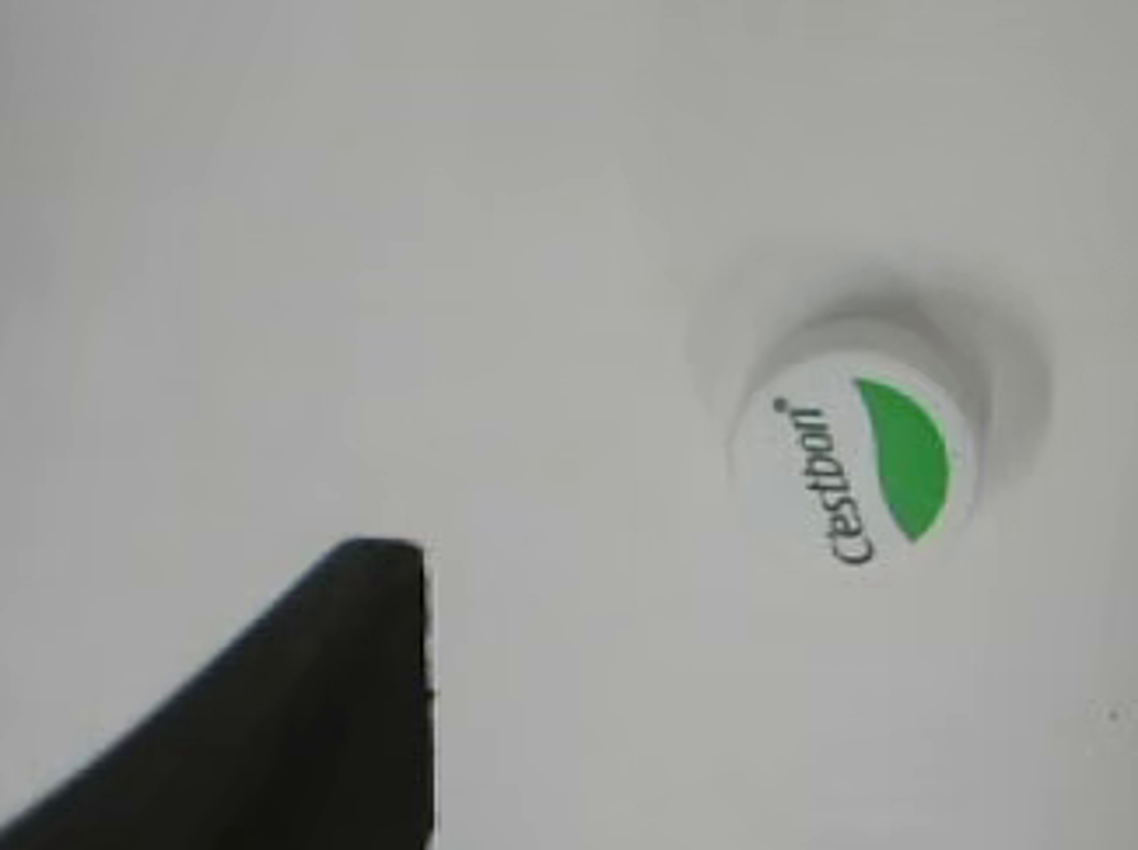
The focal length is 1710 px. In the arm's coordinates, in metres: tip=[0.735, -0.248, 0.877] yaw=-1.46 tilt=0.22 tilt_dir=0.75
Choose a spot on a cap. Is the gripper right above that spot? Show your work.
Cap: at (856, 456)
Where the gripper would land: (878, 341)
Error right in the image ~ -0.003 m
Error up in the image ~ -0.014 m
Image right, in the arm's axes = (cos(yaw), sin(yaw)) = (cos(-1.46), sin(-1.46)) = (0.111, -0.994)
Image up, in the arm's axes = (-sin(yaw), cos(yaw)) = (0.994, 0.111)
Move = error right * image right + error up * image up = -0.003 * (0.111, -0.994) + (-0.014) * (0.994, 0.111) = (-0.014, 0.001) m
Goal = tip + move = (0.735, -0.248) + (-0.014, 0.001) = (0.721, -0.247) m
Length of the move = sqrt((-0.014)**2 + 0.001**2) = 0.014 m
Lined up (within 0.02 m)? 0.014 < 0.02, so yes
